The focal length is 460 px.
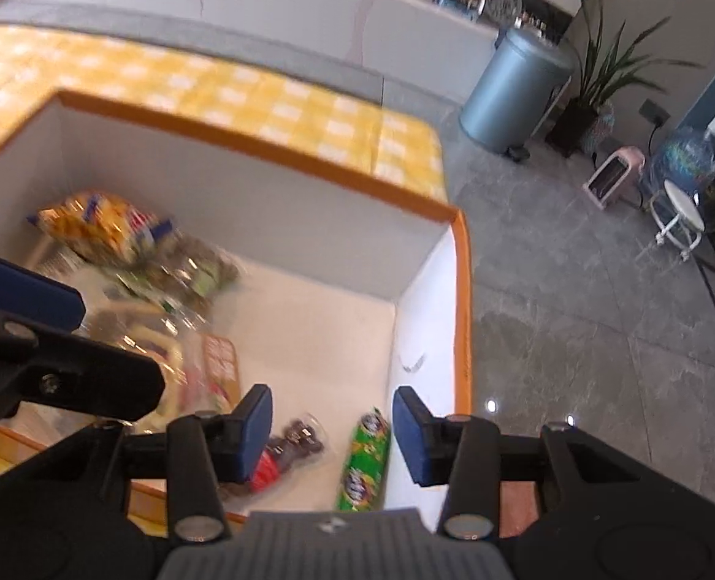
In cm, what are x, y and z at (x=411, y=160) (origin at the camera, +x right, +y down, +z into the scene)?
(6.1, -14.7, 50.7)

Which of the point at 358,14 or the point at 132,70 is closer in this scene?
the point at 132,70

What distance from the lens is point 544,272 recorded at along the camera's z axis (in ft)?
3.810

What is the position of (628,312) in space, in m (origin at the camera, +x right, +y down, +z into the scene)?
(0.810, 0.066, 1.204)

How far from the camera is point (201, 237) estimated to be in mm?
331

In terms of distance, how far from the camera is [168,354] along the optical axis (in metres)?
0.237

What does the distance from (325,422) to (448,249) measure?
0.139 m

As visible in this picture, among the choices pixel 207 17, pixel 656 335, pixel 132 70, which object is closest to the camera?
pixel 132 70

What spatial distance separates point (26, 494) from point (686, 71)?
2229 mm

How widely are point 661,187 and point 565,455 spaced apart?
76.26 inches

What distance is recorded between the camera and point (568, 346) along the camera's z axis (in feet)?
3.378

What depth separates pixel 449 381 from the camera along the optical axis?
22.7 cm

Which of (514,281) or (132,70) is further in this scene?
(514,281)

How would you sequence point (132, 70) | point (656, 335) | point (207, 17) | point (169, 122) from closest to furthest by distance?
point (169, 122) < point (132, 70) < point (656, 335) < point (207, 17)

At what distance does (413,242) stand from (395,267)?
1.20 inches

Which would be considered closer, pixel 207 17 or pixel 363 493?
pixel 363 493

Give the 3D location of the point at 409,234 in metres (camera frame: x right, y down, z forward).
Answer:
(0.035, -0.037, 0.308)

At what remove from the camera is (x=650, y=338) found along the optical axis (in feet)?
3.844

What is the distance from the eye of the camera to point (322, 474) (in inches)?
11.04

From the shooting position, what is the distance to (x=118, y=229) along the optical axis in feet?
0.845

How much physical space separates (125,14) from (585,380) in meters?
1.829

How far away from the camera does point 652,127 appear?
1.679 metres

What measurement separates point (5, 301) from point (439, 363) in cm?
21.0
